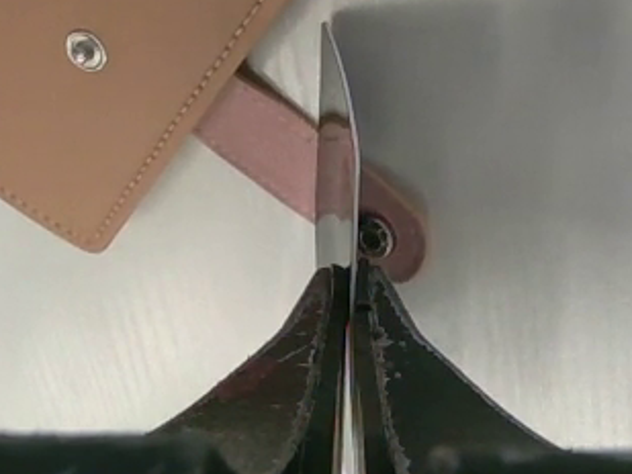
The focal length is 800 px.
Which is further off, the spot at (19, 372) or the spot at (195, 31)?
The spot at (19, 372).
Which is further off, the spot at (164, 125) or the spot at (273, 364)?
The spot at (164, 125).
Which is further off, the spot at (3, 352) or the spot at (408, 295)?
The spot at (3, 352).
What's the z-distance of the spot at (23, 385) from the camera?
26.8 cm.
